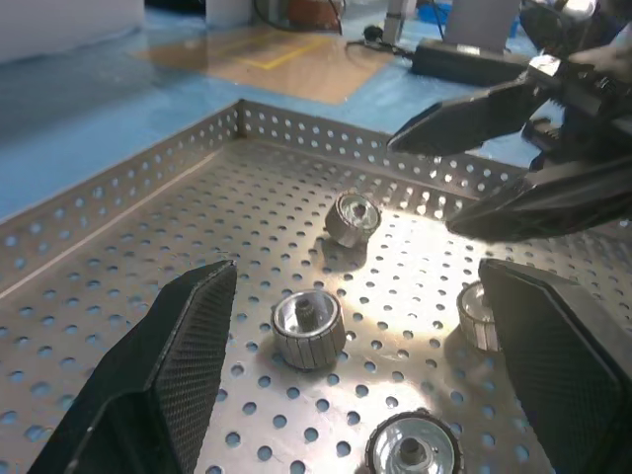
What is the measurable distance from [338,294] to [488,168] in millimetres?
194

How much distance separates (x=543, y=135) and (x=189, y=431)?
0.196 m

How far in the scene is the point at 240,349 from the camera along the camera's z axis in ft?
0.644

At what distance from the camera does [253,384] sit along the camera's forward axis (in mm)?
181

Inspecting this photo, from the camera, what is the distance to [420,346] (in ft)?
0.676

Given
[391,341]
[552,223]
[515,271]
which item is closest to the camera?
[515,271]

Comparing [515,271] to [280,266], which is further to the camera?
[280,266]

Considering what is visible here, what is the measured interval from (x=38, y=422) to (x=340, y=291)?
157 mm

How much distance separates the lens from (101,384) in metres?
0.059

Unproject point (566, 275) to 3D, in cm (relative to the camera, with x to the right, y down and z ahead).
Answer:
(16.8, 2.4, 26.1)

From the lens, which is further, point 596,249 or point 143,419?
point 596,249

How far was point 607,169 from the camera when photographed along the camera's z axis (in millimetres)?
135

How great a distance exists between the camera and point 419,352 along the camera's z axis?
0.202m

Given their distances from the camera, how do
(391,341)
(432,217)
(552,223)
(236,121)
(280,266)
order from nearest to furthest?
(552,223) → (391,341) → (280,266) → (432,217) → (236,121)

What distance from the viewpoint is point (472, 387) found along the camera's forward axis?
0.187 metres

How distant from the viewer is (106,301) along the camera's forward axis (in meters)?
0.213

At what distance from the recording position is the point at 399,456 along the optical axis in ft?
0.455

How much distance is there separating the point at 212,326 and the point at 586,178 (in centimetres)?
13.2

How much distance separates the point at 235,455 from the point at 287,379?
4.0 centimetres

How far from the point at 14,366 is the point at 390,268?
20.7cm

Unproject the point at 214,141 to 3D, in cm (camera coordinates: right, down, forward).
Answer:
(-9.4, -9.0, 36.0)

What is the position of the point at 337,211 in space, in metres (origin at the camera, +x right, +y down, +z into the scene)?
(0.013, -0.018, 0.257)

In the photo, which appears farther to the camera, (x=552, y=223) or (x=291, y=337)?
(x=291, y=337)
